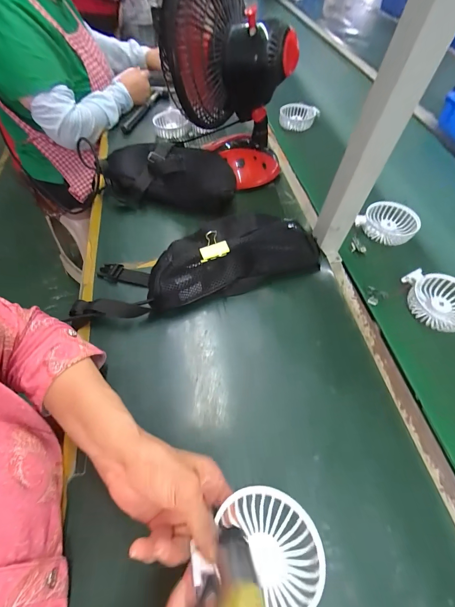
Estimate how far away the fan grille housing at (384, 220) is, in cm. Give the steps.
Edges: (354, 223), (421, 223)
Actual size ≈ 12.2 cm
Size in the image = 421 − 354 = 67 px
Focal length ≈ 290 px
Distance from the camera = focal length × actual size / size in the image = 290 × 12.2 / 67 = 52.8 cm
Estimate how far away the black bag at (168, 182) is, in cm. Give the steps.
Edges: (102, 165), (236, 187)
Actual size ≈ 27.2 cm
Size in the image = √((236 − 102)² + (187 − 165)²) = 136 px
Distance from the camera = focal length × actual size / size in the image = 290 × 27.2 / 136 = 58.0 cm
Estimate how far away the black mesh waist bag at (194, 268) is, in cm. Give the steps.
Edges: (69, 313), (317, 245)
Actual size ≈ 40.3 cm
Size in the image = √((317 − 69)² + (313 − 245)²) = 257 px
Distance from the camera = focal length × actual size / size in the image = 290 × 40.3 / 257 = 45.5 cm
